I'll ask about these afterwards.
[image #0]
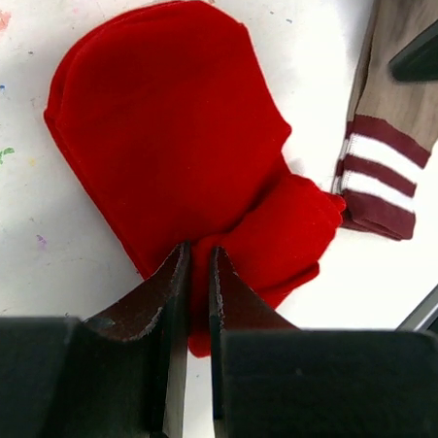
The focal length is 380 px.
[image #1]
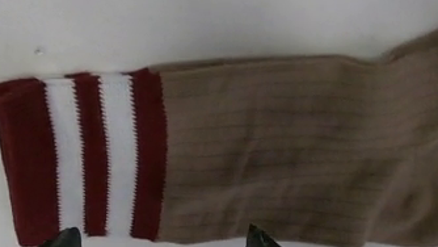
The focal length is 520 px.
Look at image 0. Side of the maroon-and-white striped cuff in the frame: right.
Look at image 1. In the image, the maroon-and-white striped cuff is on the left.
